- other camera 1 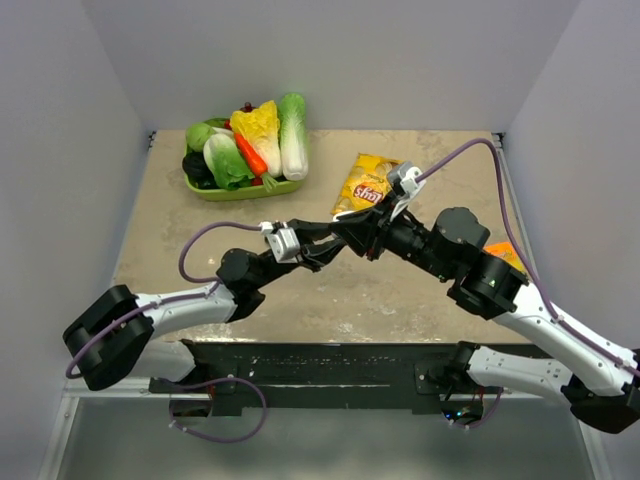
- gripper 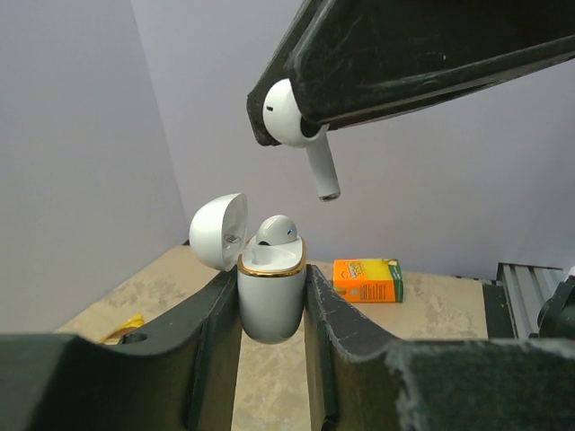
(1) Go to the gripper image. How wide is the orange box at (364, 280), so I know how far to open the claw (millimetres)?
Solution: The orange box at (364, 280): about 80 millimetres.
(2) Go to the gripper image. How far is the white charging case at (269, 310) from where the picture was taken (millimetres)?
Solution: Roughly 112 millimetres.
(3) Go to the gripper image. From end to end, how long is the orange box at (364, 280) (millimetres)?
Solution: Maybe 117 millimetres.
